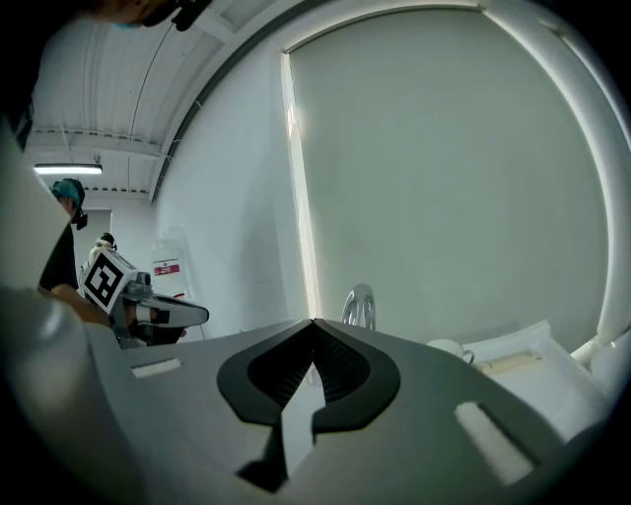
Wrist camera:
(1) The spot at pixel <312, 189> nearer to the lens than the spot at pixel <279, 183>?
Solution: nope
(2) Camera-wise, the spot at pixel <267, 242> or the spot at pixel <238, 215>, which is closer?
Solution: spot at pixel <267, 242>
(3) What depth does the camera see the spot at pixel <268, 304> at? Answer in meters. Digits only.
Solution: 0.480
